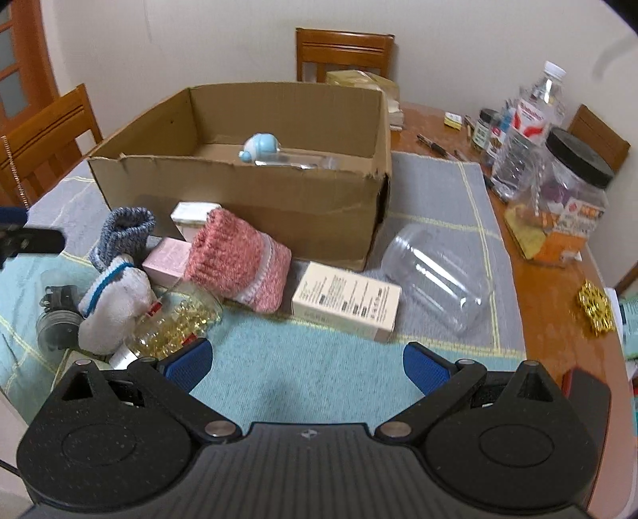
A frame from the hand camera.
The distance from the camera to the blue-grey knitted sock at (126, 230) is 0.220 metres.
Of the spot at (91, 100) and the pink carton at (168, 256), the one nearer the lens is the pink carton at (168, 256).
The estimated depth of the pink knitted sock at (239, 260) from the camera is 0.204 metres.
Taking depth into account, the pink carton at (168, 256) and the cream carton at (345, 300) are 0.160 metres apart.
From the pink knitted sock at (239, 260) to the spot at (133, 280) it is 0.099 metres.
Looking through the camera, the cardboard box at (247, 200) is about 0.223 metres away.
